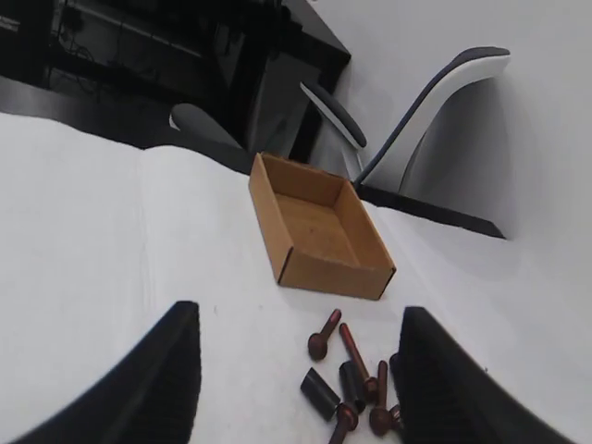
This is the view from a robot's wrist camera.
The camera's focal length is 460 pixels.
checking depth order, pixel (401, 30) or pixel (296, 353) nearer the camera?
pixel (296, 353)

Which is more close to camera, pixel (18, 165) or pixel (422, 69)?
pixel (18, 165)

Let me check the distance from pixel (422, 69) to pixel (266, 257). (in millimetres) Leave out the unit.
618

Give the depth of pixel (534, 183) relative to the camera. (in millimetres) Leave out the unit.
672

